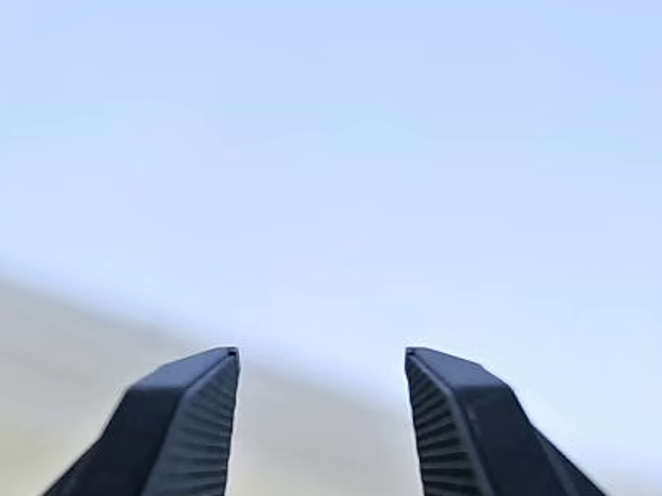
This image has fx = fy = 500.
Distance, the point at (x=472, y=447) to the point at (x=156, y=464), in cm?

4.0 cm

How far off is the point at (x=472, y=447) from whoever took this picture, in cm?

6.2 cm

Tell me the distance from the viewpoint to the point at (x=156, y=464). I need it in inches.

2.3 in

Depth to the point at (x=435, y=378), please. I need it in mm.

78 mm

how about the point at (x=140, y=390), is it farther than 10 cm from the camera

No

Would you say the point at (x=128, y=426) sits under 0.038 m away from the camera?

No

